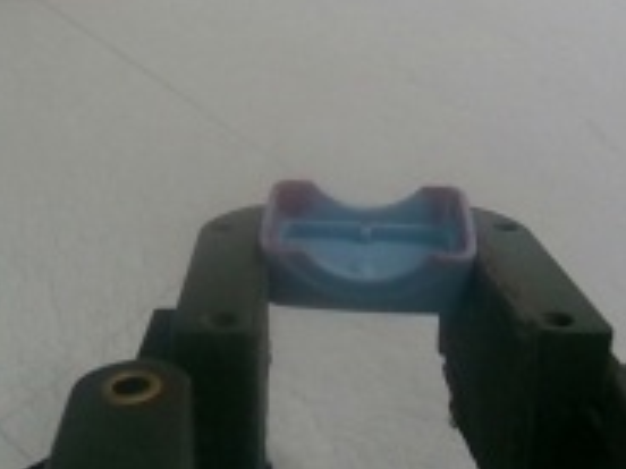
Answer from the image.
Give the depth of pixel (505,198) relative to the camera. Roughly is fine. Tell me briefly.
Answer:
I'd estimate 20 centimetres.
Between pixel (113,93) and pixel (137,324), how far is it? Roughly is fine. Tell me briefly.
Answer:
They're about 7 centimetres apart.
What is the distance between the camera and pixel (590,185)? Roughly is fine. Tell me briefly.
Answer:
That's 21 centimetres.
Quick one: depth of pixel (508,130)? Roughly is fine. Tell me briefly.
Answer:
Somewhere near 22 centimetres.
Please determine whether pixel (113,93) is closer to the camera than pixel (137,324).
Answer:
no
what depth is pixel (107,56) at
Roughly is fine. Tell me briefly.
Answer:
About 20 centimetres.
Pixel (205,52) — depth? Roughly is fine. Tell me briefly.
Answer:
It's roughly 21 centimetres from the lens.
